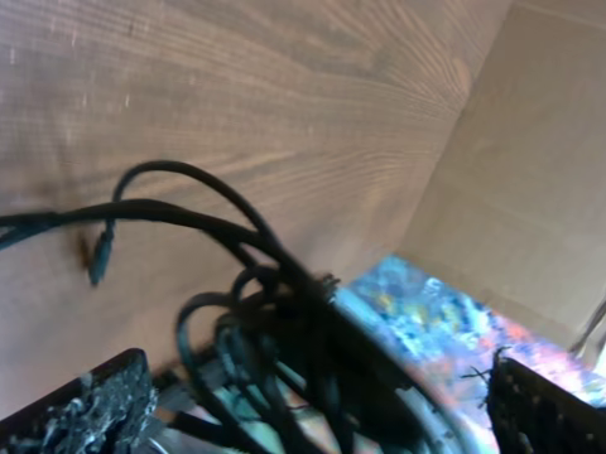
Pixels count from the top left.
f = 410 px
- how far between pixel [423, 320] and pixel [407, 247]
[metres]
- 0.190 m.
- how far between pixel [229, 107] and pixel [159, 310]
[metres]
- 0.163 m.
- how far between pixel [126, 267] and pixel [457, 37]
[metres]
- 0.579 m.
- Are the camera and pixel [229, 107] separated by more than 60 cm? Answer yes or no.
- No.
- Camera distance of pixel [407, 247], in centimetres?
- 100.0 cm.
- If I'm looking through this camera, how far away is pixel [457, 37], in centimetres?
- 60.8 cm.
